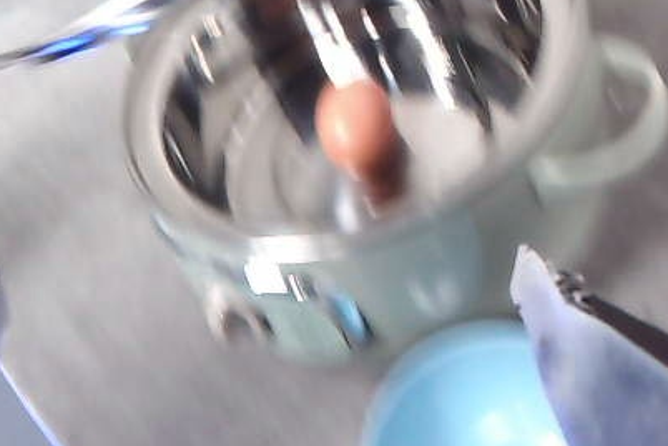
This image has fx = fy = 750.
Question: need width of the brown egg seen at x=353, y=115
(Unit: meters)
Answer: 0.040

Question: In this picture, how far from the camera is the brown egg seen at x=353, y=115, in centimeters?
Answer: 39.5

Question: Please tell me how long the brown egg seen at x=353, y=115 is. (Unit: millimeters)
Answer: 58

